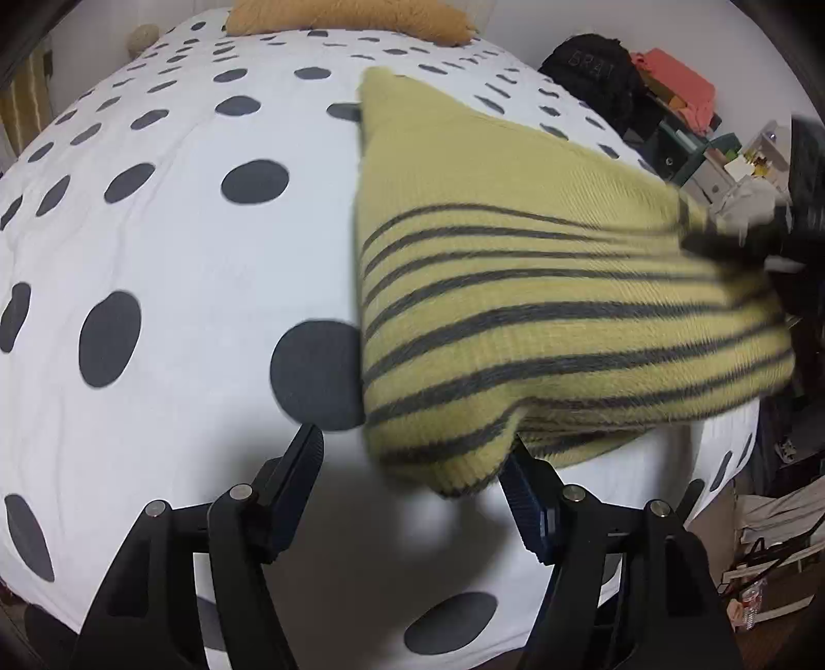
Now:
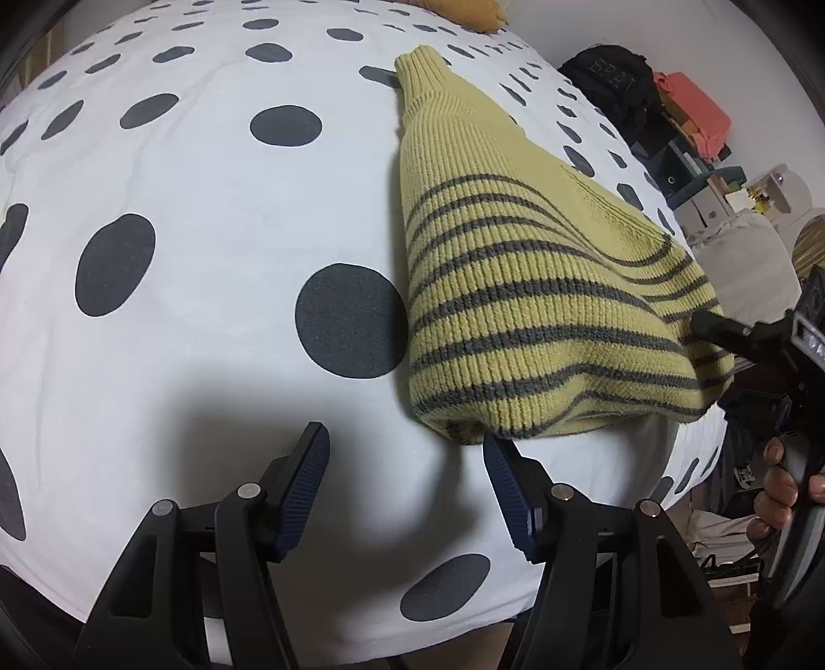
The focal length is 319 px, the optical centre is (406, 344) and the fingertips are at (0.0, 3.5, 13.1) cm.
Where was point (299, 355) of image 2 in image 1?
[276, 412]
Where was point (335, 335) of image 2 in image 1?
[308, 391]
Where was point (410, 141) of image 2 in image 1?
[365, 181]
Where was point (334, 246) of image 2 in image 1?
[302, 302]
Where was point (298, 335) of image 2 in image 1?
[274, 393]
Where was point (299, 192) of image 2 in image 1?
[268, 251]
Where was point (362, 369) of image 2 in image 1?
[335, 422]
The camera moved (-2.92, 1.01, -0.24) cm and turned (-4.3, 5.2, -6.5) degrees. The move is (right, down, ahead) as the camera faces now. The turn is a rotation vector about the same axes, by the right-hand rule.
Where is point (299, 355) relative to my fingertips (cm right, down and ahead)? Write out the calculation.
In image 1: (276, 412)
Lens distortion: too large to triangulate
Estimated depth: about 13.6 cm
Right of the camera = (x - centre x) * depth / focal length = (299 - 406) * 13.6 / 319 = -4.6 cm
Down from the camera = (y - centre y) * depth / focal length = (355 - 344) * 13.6 / 319 = 0.5 cm
From the fingertips = (right, down, depth) - fingertips = (-4.6, 0.5, 13.6) - (0.0, 3.5, 13.1) = (-4.6, -3.0, 0.5) cm
If I closed now, would that point be between the fingertips? no
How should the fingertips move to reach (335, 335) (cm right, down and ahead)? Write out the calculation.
In image 1: (308, 391)
Lens distortion: small
Without the rotation = (308, 391) rotated by (4.3, -5.2, 6.5) degrees = (273, 355)
Parallax in x = 273 - 335 = -62 px
Pixels from centre = 273 - 406 = -133 px
Depth = (focal length * move right - pixels from centre * move ahead) / parallax = (319 * (-2.92) - (-133) * (-0.24)) / (-62) = (-931.48 - 31.92) / (-62) = -963.4 / (-62) = 15.5 cm
Right of the camera = (x - centre x) * depth / focal length = (335 - 406) * 15.5 / 319 = -3.4 cm
Down from the camera = (y - centre y) * depth / focal length = (335 - 344) * 15.5 / 319 = -0.4 cm
From the fingertips = (right, down, depth) - fingertips = (-3.4, -0.4, 15.5) - (0.0, 3.5, 13.1) = (-3.4, -3.9, 2.4) cm
If I closed now, would that point be between the fingertips? no
